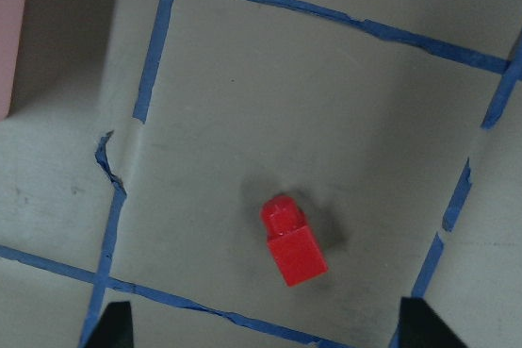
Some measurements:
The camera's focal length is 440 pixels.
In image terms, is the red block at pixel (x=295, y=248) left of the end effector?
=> No
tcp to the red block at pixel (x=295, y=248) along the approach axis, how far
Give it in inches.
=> 5.4 in
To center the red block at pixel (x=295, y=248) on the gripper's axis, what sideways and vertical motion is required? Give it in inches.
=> 1.3 in right, then 0.9 in down
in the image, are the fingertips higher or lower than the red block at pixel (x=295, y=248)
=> Lower
